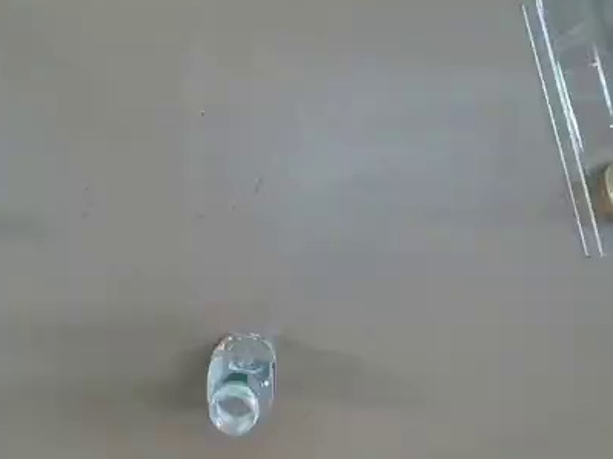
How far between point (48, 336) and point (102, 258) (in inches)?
4.41

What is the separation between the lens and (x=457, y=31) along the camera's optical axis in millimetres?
675

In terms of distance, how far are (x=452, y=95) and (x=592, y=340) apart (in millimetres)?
320

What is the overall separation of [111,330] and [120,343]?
18 millimetres

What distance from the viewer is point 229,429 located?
480 mm

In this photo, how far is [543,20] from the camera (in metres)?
0.677

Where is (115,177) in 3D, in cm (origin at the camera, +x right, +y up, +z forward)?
(-21.4, 5.8, 66.5)

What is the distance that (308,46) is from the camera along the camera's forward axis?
67.0cm

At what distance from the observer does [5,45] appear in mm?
659

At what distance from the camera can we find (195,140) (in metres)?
0.667

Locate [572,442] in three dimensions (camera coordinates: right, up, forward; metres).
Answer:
(0.309, -0.249, 0.685)

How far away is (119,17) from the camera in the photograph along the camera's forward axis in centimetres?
66.3

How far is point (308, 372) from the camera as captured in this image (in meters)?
0.676

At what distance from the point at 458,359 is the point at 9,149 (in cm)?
56.2

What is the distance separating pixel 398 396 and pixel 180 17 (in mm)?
491

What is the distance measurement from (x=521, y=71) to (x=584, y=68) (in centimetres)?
6.9

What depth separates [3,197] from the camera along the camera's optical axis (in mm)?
661

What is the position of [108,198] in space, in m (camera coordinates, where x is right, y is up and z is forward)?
(-0.223, 0.034, 0.665)
